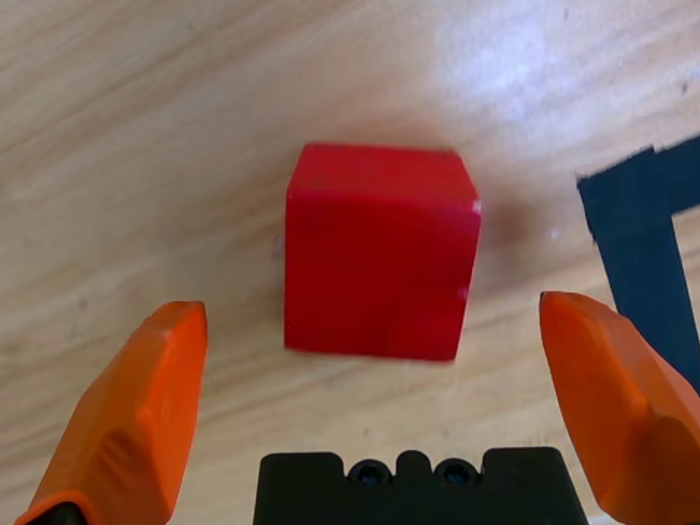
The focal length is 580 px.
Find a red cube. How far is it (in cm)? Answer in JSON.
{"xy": [378, 250], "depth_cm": 12.1}
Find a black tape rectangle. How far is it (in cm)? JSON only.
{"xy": [655, 261], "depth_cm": 16.2}
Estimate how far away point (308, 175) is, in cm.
12.6
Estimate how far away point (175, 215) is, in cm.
16.4
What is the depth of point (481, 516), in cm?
6.9
